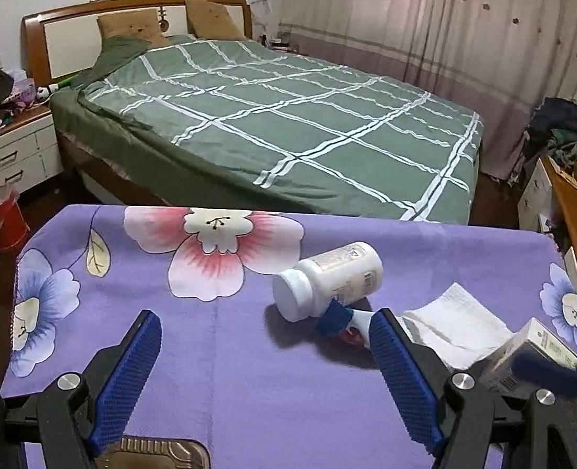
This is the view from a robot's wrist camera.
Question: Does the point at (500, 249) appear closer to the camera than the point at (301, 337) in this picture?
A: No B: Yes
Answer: A: No

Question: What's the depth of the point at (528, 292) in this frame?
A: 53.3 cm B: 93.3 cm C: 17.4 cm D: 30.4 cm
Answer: D: 30.4 cm

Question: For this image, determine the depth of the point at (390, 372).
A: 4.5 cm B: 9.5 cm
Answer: B: 9.5 cm

